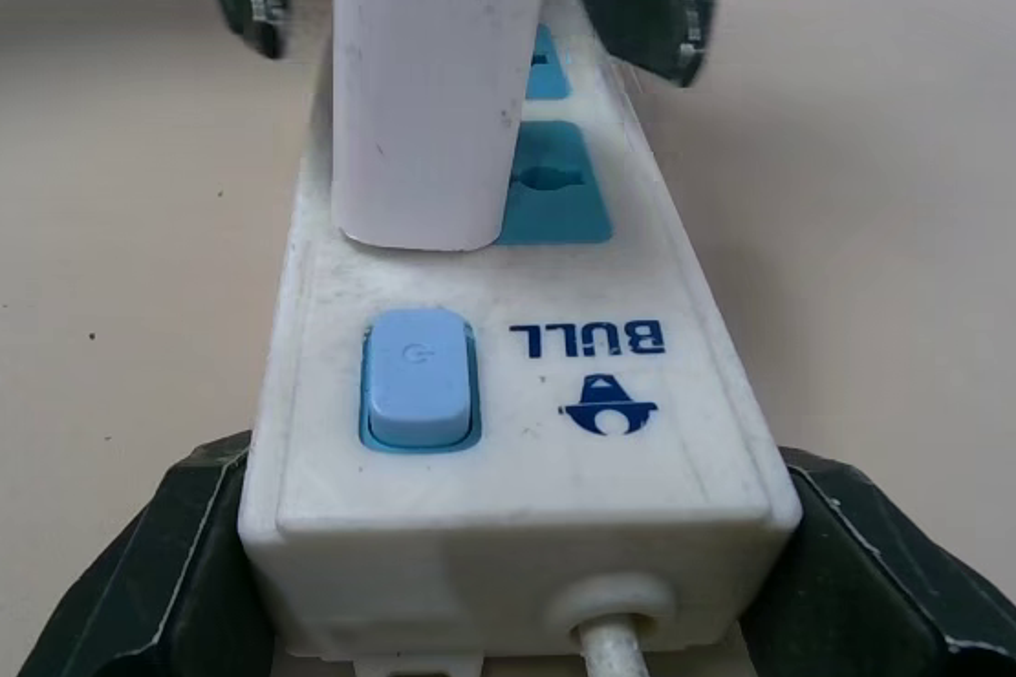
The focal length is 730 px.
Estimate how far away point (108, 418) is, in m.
0.119
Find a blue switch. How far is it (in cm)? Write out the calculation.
Pixel: (418, 363)
Opposite edges: (365, 379), (471, 379)
Apparent span = 471 - 365 = 106 px
True span ≈ 1.1 cm
Depth = focal length · true span / apparent span = 730 · 1.1 / 106 = 7.6 cm
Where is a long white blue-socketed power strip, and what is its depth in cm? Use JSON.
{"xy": [515, 449], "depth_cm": 7.4}
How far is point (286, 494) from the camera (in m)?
0.069
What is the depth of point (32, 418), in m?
0.119
